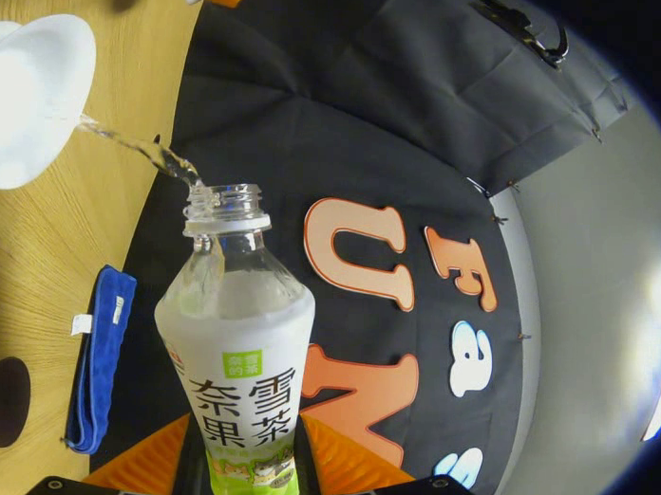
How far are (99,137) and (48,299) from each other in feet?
0.682

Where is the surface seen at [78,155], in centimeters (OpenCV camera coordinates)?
(-22.7, -11.4, 20.4)

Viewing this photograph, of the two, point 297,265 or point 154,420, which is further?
point 297,265

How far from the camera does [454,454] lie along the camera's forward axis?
23.66 inches

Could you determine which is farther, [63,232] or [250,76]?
[250,76]

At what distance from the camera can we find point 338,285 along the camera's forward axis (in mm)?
619

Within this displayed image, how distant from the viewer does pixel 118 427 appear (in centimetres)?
32.5

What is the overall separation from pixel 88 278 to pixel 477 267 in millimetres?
1053

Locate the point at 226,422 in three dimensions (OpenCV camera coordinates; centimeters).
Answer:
(-3.2, 6.8, 8.4)

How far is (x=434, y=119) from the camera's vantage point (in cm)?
90.1

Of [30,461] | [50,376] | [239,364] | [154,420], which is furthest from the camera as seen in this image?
[154,420]

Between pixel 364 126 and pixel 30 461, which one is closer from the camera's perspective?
pixel 30 461

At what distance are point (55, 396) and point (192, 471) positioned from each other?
302 mm

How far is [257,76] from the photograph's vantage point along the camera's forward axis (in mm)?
647

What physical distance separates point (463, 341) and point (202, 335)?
2.806 ft

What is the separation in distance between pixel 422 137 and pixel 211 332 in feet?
3.499

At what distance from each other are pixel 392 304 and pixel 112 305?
22.15 inches

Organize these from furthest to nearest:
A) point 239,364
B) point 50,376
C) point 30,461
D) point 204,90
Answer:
point 204,90 > point 50,376 > point 30,461 > point 239,364

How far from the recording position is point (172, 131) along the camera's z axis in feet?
1.969

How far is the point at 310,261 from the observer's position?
61.5 centimetres

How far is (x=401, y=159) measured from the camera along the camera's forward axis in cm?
89.2

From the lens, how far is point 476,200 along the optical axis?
117.4 centimetres

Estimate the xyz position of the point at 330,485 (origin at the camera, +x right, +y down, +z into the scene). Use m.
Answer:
(0.008, 0.087, 0.071)
